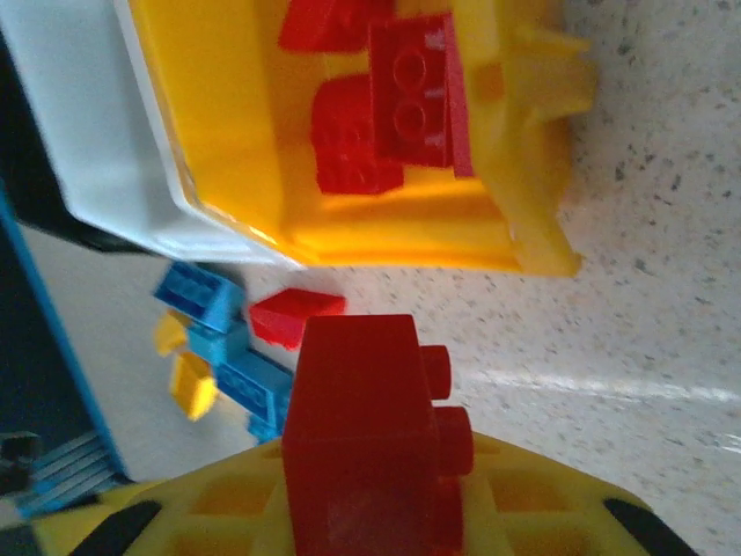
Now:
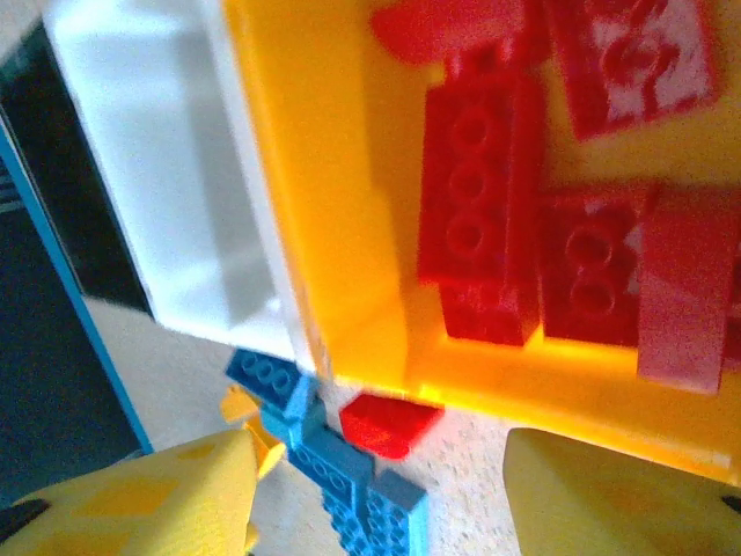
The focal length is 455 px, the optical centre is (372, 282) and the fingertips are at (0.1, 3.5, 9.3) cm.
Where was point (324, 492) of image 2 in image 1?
[249, 414]
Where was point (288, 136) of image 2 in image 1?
out of view
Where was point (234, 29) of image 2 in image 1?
out of view
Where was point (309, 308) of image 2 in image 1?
[176, 134]
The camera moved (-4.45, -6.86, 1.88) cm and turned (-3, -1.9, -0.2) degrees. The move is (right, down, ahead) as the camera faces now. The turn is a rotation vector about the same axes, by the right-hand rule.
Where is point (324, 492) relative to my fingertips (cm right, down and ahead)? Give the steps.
In image 1: (249, 414)
Lens distortion: small
With the camera's turn undone = (249, 414) rotated by (3, 1.9, 0.2) degrees = (266, 387)
Shift in y = 387 − 492 = -105 px
Pixels from centre = 387 − 282 = 105 px
Depth = (focal length × move down − pixels from centre × move ahead) / shift = (455 × (-6.86) − 105 × 1.88) / (-105) = (-3121.3 − 197.4) / (-105) = -3318.7 / (-105) = 31.6 cm
Right of the camera = (x − centre x) × depth / focal length = (324 − 372) × 31.6 / 455 = -3.3 cm
Down from the camera = (y − centre y) × depth / focal length = (492 − 282) × 31.6 / 455 = 14.6 cm
From the fingertips = (right, down, depth) − fingertips = (-3.3, 14.6, 31.6) − (0.1, 3.5, 9.3) = (-3.4, 11.1, 22.3) cm
Is that point where the fingertips would close? no
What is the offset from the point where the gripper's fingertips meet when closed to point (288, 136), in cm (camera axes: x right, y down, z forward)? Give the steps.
In image 1: out of view, so can't triangulate
Estimated depth ≈ 12.2 cm
Right of the camera = (x − centre x) × depth / focal length = (288 − 372) × 12.2 / 455 = -2.3 cm
Down from the camera = (y − centre y) × depth / focal length = (136 − 282) × 12.2 / 455 = -3.9 cm
From the fingertips = (right, down, depth) − fingertips = (-2.3, -3.9, 12.2) − (0.1, 3.5, 9.3) = (-2.4, -7.4, 2.9) cm
Is that point where the fingertips would close? no
